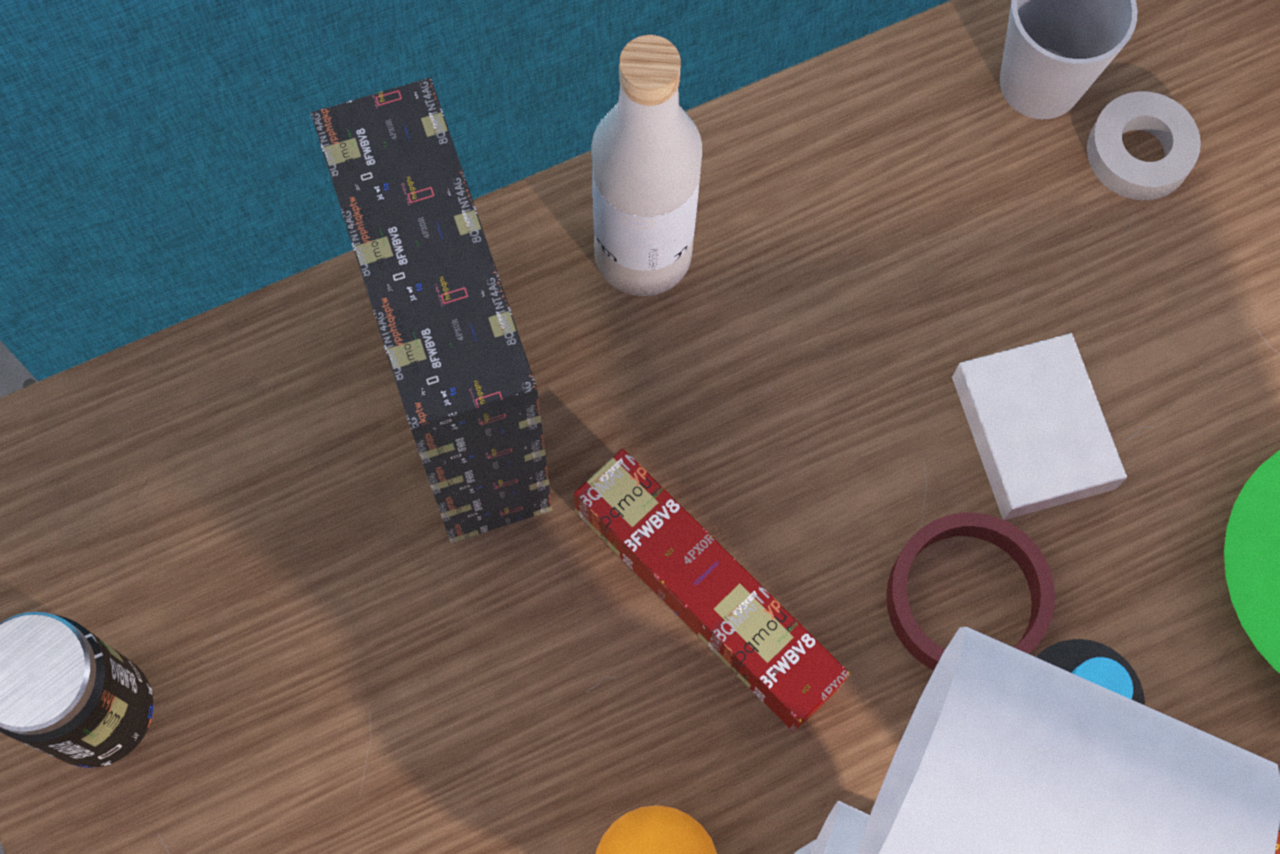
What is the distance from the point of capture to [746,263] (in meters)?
1.101

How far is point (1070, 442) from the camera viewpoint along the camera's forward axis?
3.412ft

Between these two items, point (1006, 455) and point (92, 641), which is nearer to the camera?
point (92, 641)

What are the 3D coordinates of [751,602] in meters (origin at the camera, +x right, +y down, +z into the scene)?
(0.062, 0.097, 0.993)

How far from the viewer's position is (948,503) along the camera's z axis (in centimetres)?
105.5

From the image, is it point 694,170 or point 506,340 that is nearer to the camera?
point 506,340

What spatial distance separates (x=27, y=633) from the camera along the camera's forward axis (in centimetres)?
89.6

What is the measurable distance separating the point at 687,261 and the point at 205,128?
0.657m

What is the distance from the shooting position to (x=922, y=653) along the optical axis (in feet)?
3.308

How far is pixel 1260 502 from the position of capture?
1.043 metres

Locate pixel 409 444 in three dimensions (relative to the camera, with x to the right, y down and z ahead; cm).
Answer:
(-13.6, 1.0, 106.2)

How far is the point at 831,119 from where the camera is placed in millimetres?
1132

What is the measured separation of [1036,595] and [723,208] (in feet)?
0.994

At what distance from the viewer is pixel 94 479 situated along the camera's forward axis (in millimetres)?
1053

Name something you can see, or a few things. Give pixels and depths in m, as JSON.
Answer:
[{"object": "box", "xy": [439, 307], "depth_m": 0.856}, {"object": "cup", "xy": [1066, 35], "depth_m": 1.128}]

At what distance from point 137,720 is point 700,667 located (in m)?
0.313

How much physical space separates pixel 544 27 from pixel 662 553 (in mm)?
813

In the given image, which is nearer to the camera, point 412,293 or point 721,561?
point 412,293
